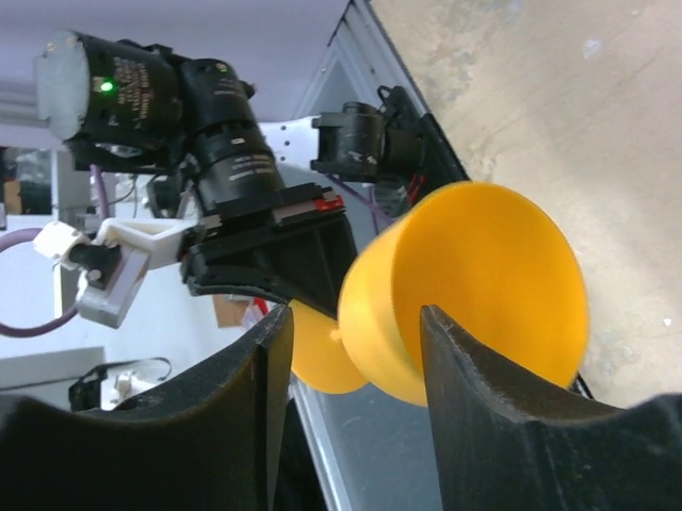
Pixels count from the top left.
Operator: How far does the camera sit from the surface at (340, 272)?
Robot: Close to 30.5cm.
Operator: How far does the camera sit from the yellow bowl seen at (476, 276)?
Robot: Close to 18.6cm.
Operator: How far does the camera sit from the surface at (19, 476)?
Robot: Close to 3.4cm.
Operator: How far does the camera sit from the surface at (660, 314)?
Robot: Close to 37.2cm.
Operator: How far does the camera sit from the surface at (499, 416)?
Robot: Close to 6.0cm.
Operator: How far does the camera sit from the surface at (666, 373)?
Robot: Close to 36.9cm.
